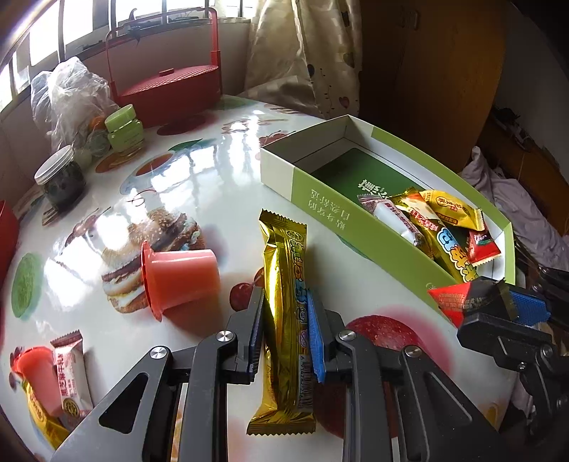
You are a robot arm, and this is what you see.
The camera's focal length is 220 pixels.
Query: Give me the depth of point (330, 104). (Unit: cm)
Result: From the lens, point (330, 104) is about 54.6 cm away.
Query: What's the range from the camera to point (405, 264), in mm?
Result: The distance between the lens and point (405, 264) is 127 mm.
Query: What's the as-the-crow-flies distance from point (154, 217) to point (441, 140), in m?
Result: The straight-line distance between point (154, 217) and point (441, 140) is 0.990 m.
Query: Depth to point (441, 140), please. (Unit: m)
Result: The camera is separated from point (441, 140) by 0.657 m.
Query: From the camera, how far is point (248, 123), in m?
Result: The camera sees point (248, 123) at a depth of 0.282 m.
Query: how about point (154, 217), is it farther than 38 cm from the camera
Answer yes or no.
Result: no
